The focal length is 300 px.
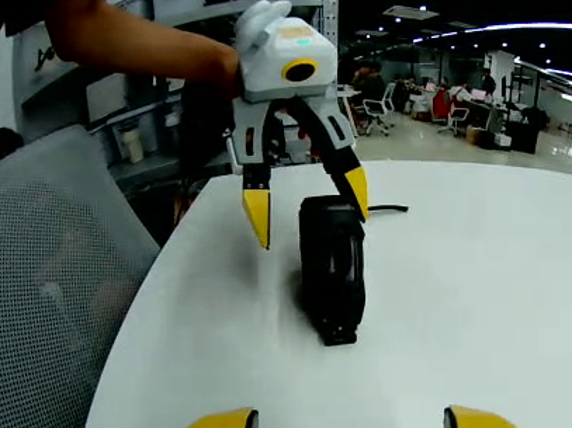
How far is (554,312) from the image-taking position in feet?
0.589

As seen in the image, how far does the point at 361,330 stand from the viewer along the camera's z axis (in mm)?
209

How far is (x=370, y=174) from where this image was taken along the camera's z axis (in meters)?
0.529

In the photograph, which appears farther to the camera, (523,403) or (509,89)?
(509,89)

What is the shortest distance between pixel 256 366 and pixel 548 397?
217 mm

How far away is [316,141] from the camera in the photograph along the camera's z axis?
263 millimetres

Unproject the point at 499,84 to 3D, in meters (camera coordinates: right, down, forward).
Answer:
(3.756, -2.731, 4.211)

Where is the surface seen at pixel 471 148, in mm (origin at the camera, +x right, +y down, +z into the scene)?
(2597, -1089, 3660)

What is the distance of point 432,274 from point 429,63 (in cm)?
647.9

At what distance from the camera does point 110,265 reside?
0.980 ft

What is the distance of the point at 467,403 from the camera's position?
5.25 inches

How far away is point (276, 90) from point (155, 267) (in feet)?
0.776

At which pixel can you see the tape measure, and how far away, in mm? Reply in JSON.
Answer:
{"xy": [332, 265], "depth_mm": 201}

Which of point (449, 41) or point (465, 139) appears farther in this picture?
point (449, 41)

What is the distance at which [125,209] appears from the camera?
13.43 inches

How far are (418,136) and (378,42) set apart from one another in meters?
2.721

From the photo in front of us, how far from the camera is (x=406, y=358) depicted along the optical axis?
6.98 inches

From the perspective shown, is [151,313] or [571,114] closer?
[151,313]
